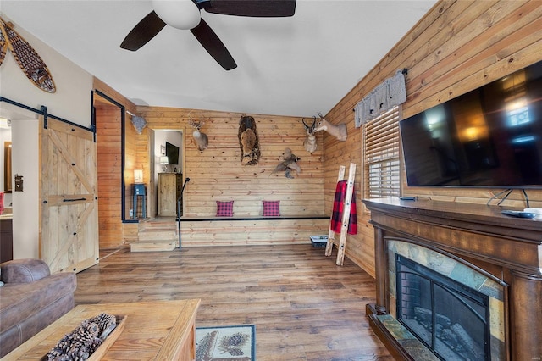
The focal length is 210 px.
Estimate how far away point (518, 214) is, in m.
0.894
